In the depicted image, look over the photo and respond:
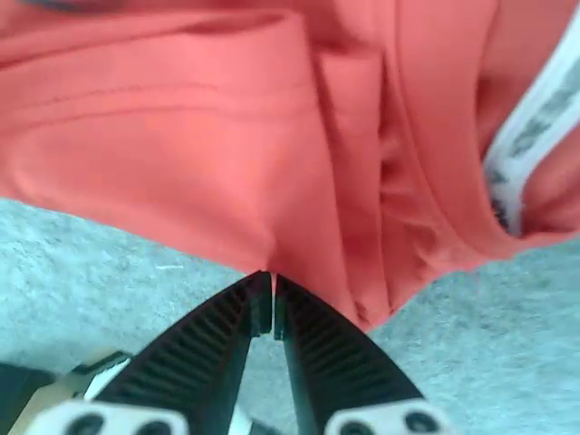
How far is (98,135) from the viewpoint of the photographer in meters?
0.135

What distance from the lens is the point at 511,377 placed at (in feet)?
0.613

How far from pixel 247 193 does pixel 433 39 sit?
6.9 centimetres

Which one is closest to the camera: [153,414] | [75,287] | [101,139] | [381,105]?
[153,414]

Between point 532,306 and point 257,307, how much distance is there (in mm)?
105

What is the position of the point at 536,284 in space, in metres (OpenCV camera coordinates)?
(0.084, 0.023, 0.144)

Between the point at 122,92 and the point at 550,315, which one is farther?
the point at 550,315

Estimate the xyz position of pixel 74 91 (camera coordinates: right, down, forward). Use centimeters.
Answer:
(-7.0, -3.9, 12.7)

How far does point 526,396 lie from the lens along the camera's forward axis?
0.196 m

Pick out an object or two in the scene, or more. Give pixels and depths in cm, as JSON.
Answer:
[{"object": "red shirt", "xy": [182, 137], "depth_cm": 13.0}]

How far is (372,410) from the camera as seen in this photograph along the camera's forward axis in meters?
0.075

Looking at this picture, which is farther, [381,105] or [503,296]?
[503,296]

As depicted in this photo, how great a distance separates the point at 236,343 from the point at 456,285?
0.091m

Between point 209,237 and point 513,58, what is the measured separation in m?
0.107

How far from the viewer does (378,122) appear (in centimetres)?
11.4

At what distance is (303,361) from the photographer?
0.304 ft

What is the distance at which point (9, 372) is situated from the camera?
274 mm

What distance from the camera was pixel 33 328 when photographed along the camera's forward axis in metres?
0.242
